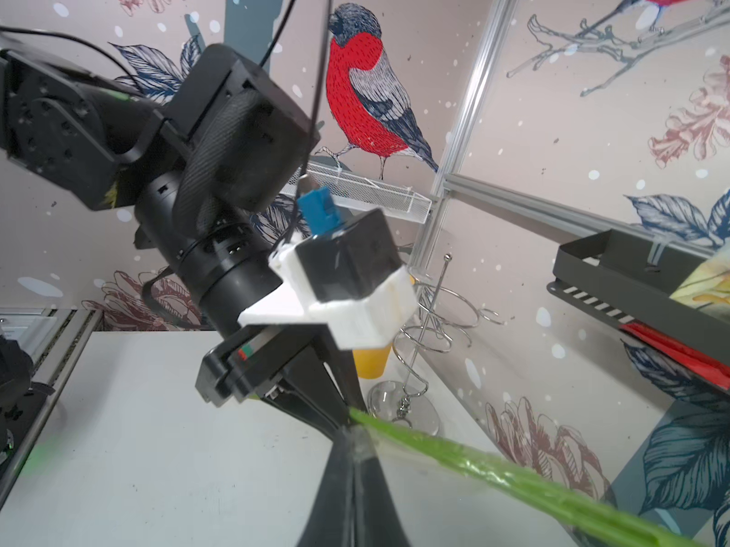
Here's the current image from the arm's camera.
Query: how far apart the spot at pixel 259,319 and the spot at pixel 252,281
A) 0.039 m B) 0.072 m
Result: A) 0.039 m
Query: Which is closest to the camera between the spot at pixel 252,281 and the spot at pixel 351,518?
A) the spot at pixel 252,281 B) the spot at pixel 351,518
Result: B) the spot at pixel 351,518
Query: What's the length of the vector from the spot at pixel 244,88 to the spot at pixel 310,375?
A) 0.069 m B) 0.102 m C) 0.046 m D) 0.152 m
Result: D) 0.152 m
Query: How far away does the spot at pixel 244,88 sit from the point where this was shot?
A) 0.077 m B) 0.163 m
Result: B) 0.163 m
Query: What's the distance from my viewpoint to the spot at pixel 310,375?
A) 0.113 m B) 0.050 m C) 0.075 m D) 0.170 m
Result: D) 0.170 m
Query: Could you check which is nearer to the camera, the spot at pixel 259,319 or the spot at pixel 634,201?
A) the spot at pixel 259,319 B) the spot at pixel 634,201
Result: A) the spot at pixel 259,319
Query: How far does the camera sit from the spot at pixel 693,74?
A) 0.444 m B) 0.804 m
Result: A) 0.444 m
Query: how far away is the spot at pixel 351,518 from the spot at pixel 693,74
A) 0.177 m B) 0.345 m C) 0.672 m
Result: C) 0.672 m
